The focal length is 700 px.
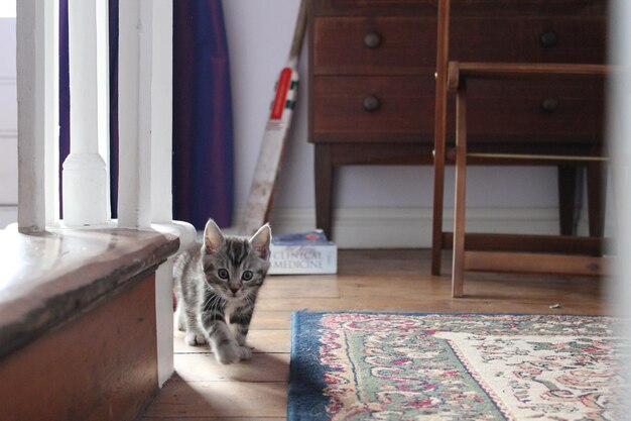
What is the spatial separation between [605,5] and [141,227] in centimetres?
204

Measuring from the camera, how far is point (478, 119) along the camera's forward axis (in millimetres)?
2475

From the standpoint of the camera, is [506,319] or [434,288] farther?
[434,288]

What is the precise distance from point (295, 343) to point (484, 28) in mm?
1557

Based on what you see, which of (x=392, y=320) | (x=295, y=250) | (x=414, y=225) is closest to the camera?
(x=392, y=320)

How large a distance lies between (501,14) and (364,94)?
0.55 m

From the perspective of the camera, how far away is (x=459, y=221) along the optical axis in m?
1.89

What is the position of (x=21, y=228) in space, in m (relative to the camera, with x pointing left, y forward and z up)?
(0.40, 0.94, -0.02)

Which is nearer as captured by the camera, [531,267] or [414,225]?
[531,267]

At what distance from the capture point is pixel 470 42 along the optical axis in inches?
95.9

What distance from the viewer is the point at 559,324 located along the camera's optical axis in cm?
148

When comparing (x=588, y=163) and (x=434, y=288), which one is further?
(x=588, y=163)

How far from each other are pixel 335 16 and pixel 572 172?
3.86 ft

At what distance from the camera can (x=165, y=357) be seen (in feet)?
3.59

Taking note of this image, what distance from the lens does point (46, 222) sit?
1.08 m

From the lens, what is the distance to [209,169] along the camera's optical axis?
8.96 ft

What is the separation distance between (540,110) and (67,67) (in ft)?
5.22

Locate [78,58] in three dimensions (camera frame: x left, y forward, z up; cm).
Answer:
(38, 111, 24)

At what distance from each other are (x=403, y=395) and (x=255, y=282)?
467 mm

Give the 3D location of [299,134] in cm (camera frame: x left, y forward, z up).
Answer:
(7, 291, 32)

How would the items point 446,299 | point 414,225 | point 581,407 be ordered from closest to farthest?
point 581,407 < point 446,299 < point 414,225

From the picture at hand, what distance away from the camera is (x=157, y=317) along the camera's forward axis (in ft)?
3.46

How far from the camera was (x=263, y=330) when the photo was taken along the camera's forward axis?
1463mm
